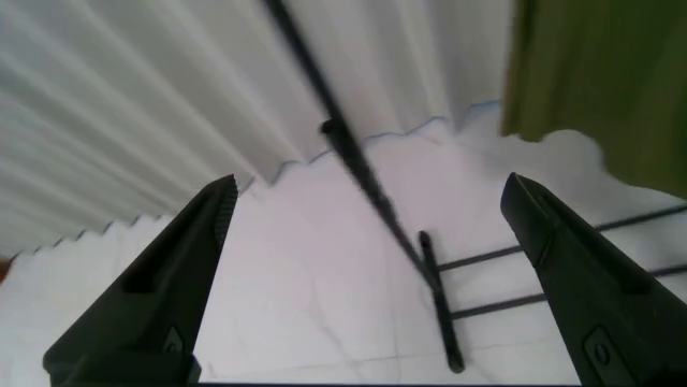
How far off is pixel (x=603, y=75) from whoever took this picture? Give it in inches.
About 19.4 inches.

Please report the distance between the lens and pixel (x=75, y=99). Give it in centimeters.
About 113.4 centimeters.

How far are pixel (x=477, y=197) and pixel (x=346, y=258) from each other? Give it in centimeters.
About 49.0 centimeters.

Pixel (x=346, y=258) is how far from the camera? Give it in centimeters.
About 122.5 centimeters.

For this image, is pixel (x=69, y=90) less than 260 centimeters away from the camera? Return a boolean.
True

